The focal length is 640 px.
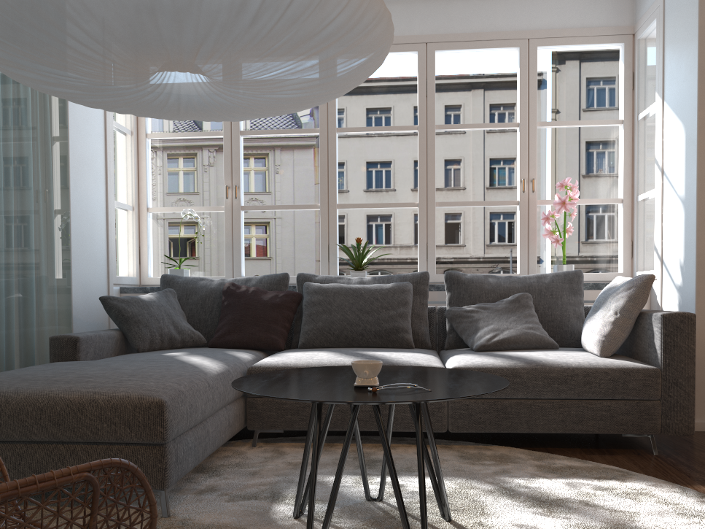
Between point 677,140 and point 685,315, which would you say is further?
point 677,140

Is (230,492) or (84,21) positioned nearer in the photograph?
(84,21)

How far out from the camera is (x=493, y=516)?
6.71 ft

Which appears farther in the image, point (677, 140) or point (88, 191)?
point (88, 191)

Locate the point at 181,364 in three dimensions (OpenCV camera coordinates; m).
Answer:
(-0.75, 0.44, 2.80)

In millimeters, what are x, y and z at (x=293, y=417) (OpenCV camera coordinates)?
(-279, 723, 2999)

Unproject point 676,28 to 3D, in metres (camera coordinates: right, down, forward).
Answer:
(1.84, -1.33, 3.78)

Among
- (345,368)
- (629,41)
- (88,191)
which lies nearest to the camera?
(345,368)

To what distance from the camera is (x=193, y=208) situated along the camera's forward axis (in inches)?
184

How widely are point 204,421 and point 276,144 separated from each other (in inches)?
2393

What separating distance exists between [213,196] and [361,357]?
6161 centimetres

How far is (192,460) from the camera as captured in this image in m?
2.30

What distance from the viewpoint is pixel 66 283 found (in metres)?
3.67

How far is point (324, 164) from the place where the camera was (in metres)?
4.60

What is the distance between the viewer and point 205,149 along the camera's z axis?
63.0 m

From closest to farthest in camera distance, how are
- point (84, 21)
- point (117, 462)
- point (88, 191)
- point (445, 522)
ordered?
point (117, 462)
point (84, 21)
point (445, 522)
point (88, 191)

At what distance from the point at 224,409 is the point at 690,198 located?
2.70 metres

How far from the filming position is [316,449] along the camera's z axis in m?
1.86

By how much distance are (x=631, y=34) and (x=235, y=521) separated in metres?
4.08

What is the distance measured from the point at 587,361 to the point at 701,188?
123 cm

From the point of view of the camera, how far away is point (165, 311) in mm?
3708

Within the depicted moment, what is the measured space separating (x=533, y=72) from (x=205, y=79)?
2.86 m

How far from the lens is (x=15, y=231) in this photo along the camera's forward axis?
127 inches
